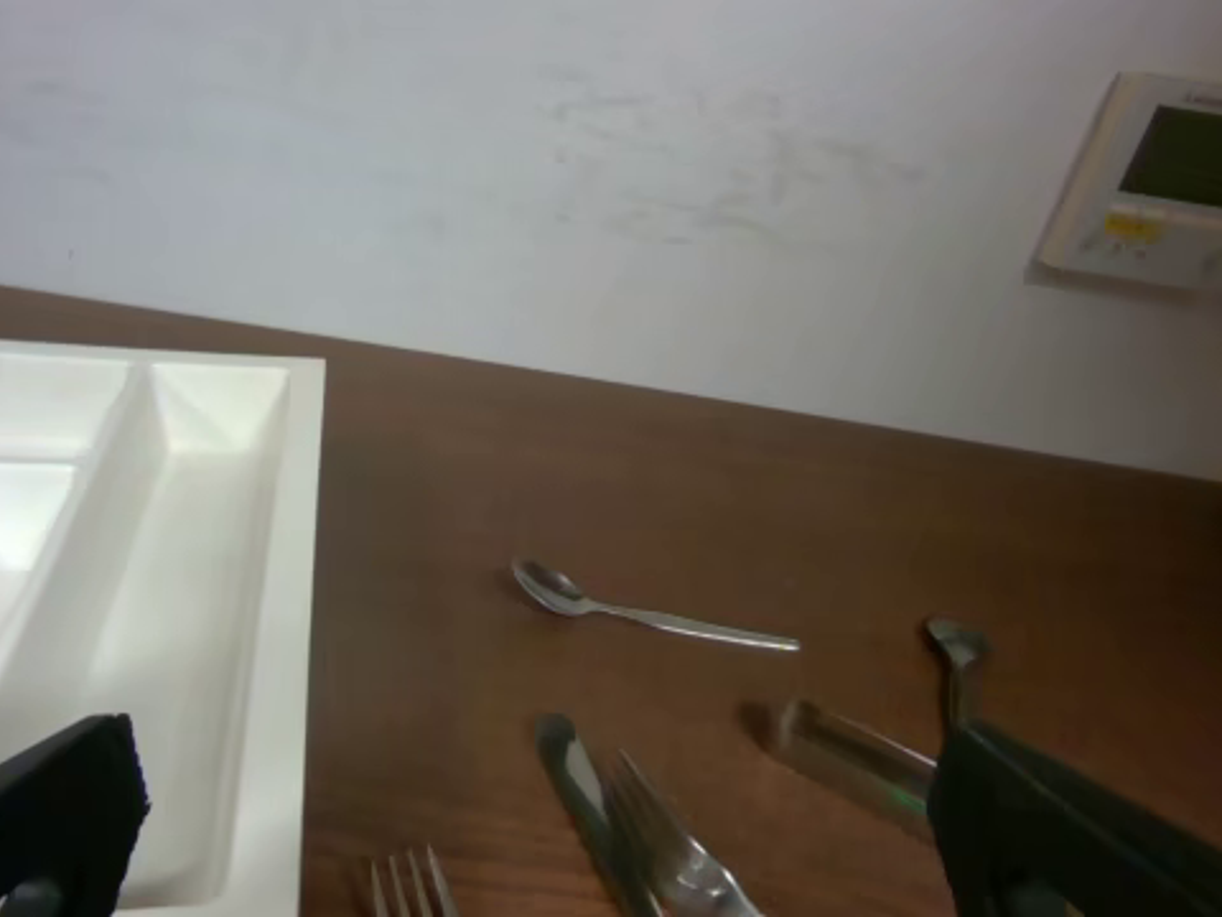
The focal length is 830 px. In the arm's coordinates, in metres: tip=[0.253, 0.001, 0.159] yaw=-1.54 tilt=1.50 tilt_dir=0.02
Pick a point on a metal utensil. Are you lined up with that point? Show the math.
Metal utensil: at (961, 645)
Where the gripper would land if lowered vertically: below the picture
Gap right in the picture ~ 0.240 m
Gap up in the picture ~ 0.245 m
Picture right, in the arm's axes = (cos(yaw), sin(yaw)) = (cos(-1.54), sin(-1.54)) = (0.031, -1.000)
Picture up, in the arm's axes = (-sin(yaw), cos(yaw)) = (1.000, 0.031)
Move = gap right * picture right + gap up * picture up = 0.240 * (0.031, -1.000) + 0.245 * (1.000, 0.031) = (0.252, -0.232) m
Goal = tip + move = (0.253, 0.001) + (0.252, -0.232) = (0.505, -0.231) m
Length of the move = sqrt(0.252**2 + (-0.232)**2) = 0.343 m
Lined up (within 0.02 m)? 0.343 >= 0.02, so no
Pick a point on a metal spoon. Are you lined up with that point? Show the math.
Metal spoon: at (548, 587)
Where the gripper would land if lowered vertically: below the picture
Gap right in the picture ~ 0.034 m
Gap up in the picture ~ 0.249 m
Picture right, in the arm's axes = (cos(yaw), sin(yaw)) = (cos(-1.54), sin(-1.54)) = (0.031, -1.000)
Picture up, in the arm's axes = (-sin(yaw), cos(yaw)) = (1.000, 0.031)
Move = gap right * picture right + gap up * picture up = 0.034 * (0.031, -1.000) + 0.249 * (1.000, 0.031) = (0.250, -0.026) m
Goal = tip + move = (0.253, 0.001) + (0.250, -0.026) = (0.503, -0.025) m
Length of the move = sqrt(0.250**2 + (-0.026)**2) = 0.251 m
Lined up (within 0.02 m)? 0.251 >= 0.02, so no
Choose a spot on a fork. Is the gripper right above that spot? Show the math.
Fork: at (691, 880)
Where the gripper would land if lowered vertically: below the picture
Gap right in the picture ~ 0.080 m
Gap up in the picture ~ 0.106 m
Picture right, in the arm's axes = (cos(yaw), sin(yaw)) = (cos(-1.54), sin(-1.54)) = (0.031, -1.000)
Picture up, in the arm's axes = (-sin(yaw), cos(yaw)) = (1.000, 0.031)
Move = gap right * picture right + gap up * picture up = 0.080 * (0.031, -1.000) + 0.106 * (1.000, 0.031) = (0.108, -0.077) m
Goal = tip + move = (0.253, 0.001) + (0.108, -0.077) = (0.361, -0.076) m
Length of the move = sqrt(0.108**2 + (-0.077)**2) = 0.133 m
Lined up (within 0.02 m)? 0.133 >= 0.02, so no
